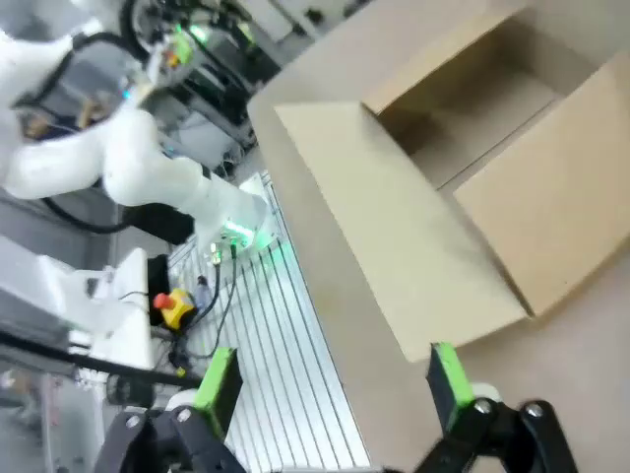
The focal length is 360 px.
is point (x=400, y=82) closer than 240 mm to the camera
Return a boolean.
False
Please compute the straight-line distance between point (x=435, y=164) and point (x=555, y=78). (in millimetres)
225 mm.
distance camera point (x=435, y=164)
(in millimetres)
483 mm.
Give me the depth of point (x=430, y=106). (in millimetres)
494 mm.
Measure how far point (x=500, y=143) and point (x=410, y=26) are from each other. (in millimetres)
401 mm.
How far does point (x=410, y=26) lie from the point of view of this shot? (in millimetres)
643 mm.
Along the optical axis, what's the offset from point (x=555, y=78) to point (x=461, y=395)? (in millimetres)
-269 mm.
